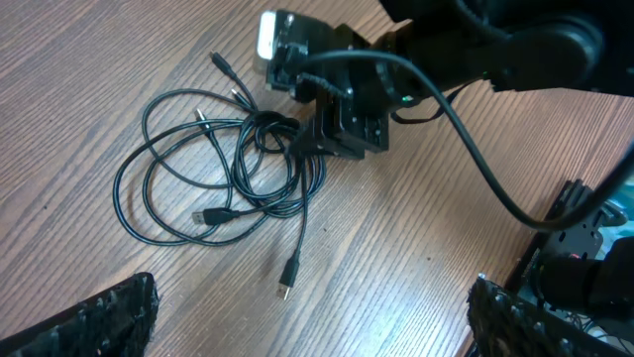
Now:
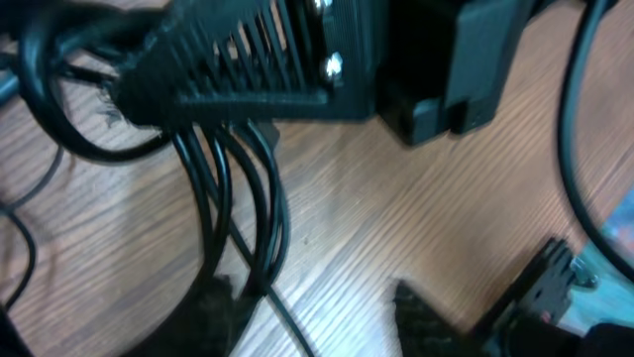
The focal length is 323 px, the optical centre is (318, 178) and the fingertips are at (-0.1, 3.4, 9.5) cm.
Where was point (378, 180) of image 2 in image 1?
[377, 165]
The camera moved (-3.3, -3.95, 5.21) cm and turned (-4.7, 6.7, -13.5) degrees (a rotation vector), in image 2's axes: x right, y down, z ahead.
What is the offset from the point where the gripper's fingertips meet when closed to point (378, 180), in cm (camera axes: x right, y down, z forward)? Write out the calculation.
Match in image 1: (377, 165)
Lens distortion: small
Corrected for the turn = (377, 165) rotated by (4.7, -6.7, 13.5) degrees = (344, 149)
Disparity in x = 344 - 378 = -34 px
Pixels from centre = 344 - 318 = 26 px
Depth = (focal length * move right - pixels from centre * move ahead) / disparity = (323 * (-3.3) - 26 * 5.21) / (-34) = (-1065.9 - 135.46) / (-34) = -1201.36 / (-34) = 35.3 cm
Right of the camera = (x - centre x) * depth / focal length = (378 - 318) * 35.3 / 323 = 6.6 cm
Down from the camera = (y - centre y) * depth / focal length = (180 - 178) * 35.3 / 323 = 0.2 cm
Offset = (right, down, depth) - fingertips = (6.6, 0.2, 35.3) - (-0.1, 3.4, 9.5) = (6.7, -3.2, 25.8) cm
Between the fingers? no
